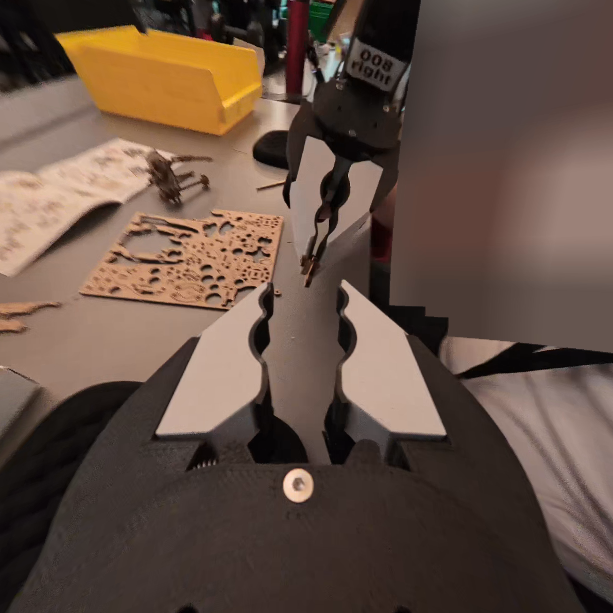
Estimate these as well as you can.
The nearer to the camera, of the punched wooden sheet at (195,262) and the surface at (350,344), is the surface at (350,344).
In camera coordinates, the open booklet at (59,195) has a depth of 31.2 centimeters.
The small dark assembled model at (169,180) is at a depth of 33.6 centimeters.
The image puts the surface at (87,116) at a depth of 49.9 centimeters.
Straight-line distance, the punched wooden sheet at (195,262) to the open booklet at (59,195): 19.7 centimeters.
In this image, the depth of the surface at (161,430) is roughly 6.4 centimeters.
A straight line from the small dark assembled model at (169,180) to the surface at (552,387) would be 47.5 centimeters long.
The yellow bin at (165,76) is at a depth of 44.0 centimeters.
